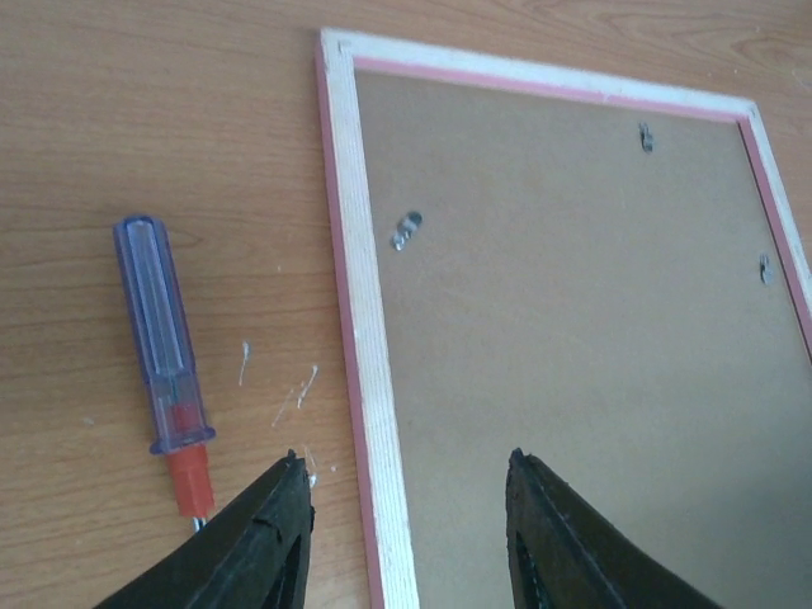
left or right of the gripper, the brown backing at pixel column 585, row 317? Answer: Right.
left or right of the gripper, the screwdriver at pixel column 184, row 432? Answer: Left.
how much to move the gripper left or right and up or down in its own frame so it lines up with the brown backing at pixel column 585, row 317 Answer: 10.4 centimeters right, 5.6 centimeters down.
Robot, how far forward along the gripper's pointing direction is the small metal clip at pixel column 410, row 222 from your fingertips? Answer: 18.3 centimeters.
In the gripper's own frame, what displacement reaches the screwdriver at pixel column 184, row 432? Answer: 8.3 centimeters left, 4.8 centimeters down, 7.5 centimeters forward.
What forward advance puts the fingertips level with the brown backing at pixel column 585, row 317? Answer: 19.0 centimeters.
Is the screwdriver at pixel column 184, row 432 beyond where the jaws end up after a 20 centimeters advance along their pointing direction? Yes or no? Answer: No.
